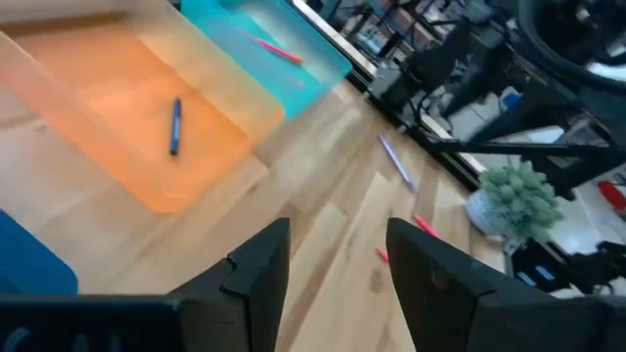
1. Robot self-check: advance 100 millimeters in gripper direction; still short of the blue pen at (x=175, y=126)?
yep
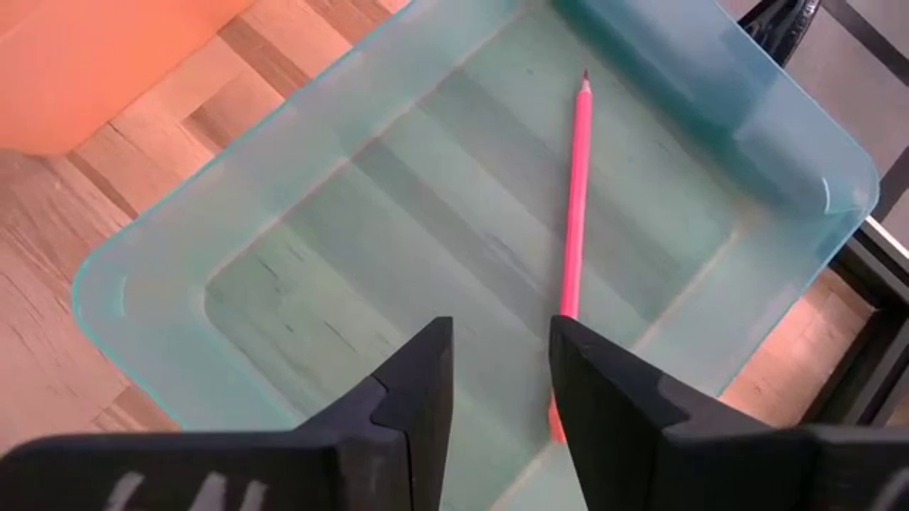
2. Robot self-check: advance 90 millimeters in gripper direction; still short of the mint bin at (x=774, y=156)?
yep
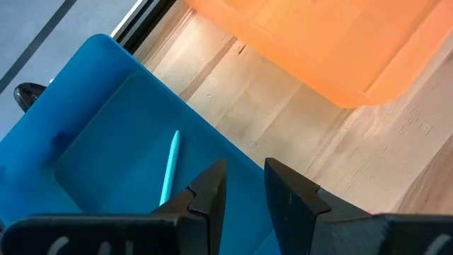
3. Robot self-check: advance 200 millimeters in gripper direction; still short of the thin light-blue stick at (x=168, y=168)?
nope
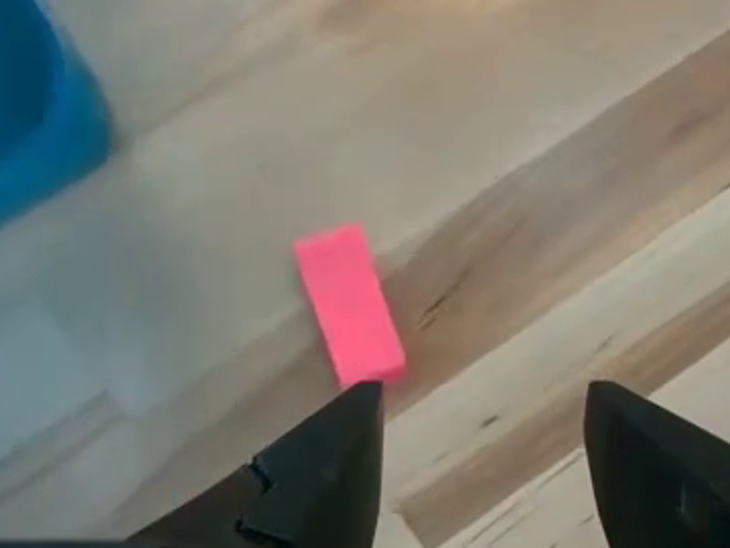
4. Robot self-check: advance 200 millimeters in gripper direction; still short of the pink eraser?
nope
